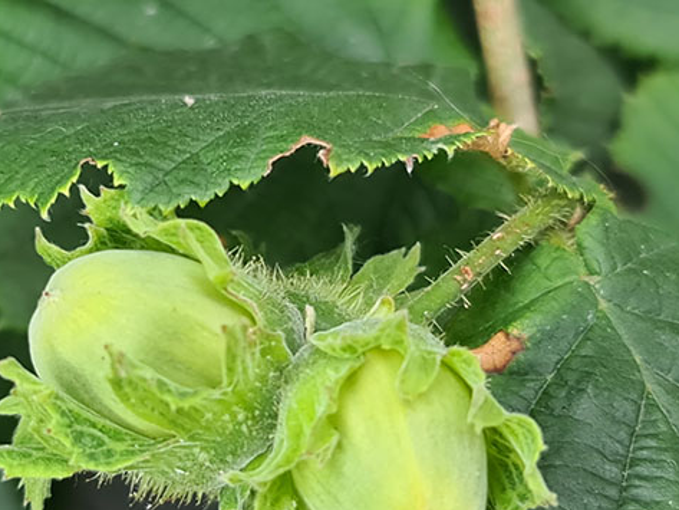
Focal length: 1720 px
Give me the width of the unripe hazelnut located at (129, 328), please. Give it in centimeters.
1.6cm
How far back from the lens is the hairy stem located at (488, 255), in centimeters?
14.0cm
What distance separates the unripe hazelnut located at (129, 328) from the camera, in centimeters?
12.5cm
